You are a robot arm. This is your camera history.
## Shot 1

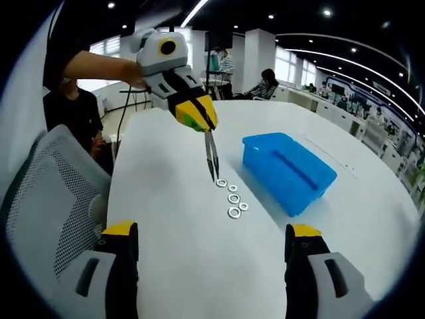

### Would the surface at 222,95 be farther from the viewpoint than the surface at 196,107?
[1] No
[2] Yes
2

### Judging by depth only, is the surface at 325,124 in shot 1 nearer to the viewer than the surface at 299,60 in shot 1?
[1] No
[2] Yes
2

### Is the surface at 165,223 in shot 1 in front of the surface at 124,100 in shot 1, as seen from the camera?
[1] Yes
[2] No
1

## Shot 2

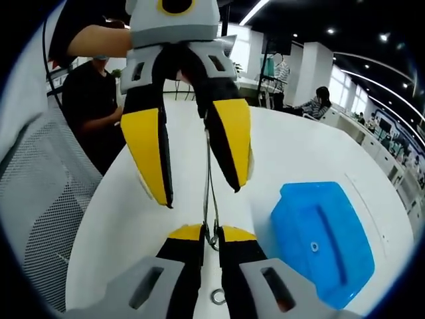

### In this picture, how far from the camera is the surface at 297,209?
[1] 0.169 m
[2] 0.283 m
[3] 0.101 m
1

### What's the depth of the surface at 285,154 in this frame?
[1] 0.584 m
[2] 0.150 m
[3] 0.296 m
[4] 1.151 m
3

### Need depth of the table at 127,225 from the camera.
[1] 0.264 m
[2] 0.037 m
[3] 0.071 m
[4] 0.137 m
4

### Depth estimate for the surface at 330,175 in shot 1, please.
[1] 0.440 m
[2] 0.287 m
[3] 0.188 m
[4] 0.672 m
3

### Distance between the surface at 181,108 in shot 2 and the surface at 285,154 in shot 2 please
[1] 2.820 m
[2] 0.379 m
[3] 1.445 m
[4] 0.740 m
2

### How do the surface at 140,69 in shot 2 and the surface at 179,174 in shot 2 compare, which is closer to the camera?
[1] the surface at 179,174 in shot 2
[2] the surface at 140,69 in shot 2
2

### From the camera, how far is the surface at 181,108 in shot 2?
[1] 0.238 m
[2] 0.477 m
2

